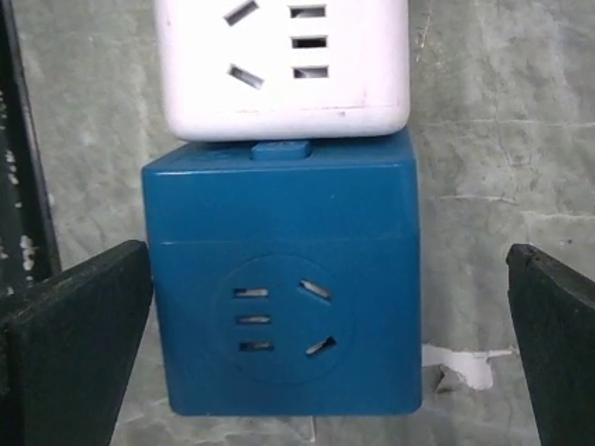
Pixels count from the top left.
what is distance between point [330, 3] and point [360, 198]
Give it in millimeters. The distance is about 42 millimeters.
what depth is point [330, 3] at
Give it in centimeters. That's 12.4 centimeters.
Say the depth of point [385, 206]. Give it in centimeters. 12.4 centimeters or so.
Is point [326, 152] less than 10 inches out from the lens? Yes.
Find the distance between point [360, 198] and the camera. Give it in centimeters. About 12.4 centimeters from the camera.
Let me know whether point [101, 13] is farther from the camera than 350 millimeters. No.
